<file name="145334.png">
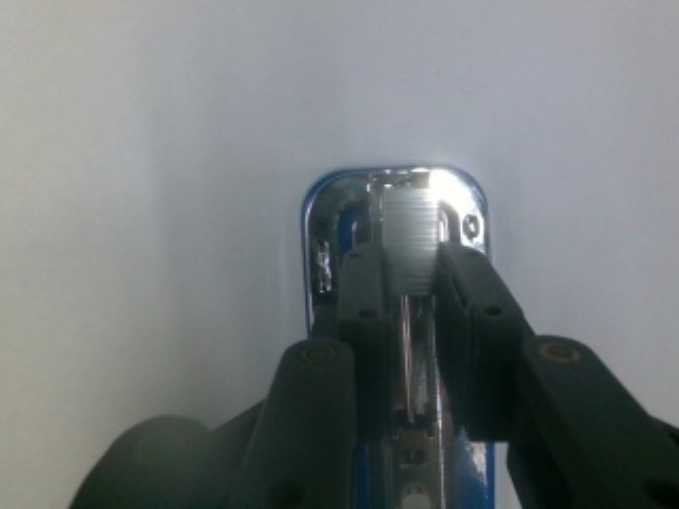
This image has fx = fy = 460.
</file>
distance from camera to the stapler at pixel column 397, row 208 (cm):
10.0
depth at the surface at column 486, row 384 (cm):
7.5
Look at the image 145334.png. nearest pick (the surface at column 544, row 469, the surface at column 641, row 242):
surface at column 544, row 469
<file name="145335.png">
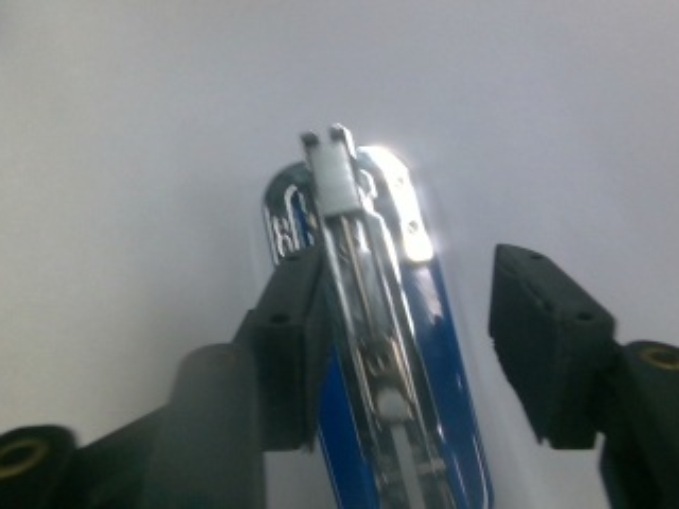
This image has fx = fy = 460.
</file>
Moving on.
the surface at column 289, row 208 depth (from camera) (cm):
16.1
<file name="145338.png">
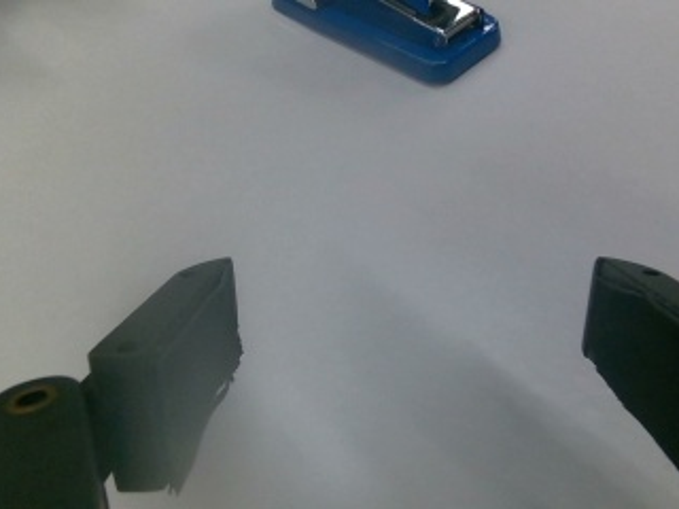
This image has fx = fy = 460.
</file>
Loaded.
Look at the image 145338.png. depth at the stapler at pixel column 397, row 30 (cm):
21.6
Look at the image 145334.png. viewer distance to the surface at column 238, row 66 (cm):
15.2
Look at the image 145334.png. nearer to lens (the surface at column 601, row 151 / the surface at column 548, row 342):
surface at column 548, row 342
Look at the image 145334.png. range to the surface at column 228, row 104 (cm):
15.2
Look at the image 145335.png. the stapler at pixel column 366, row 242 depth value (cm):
13.9
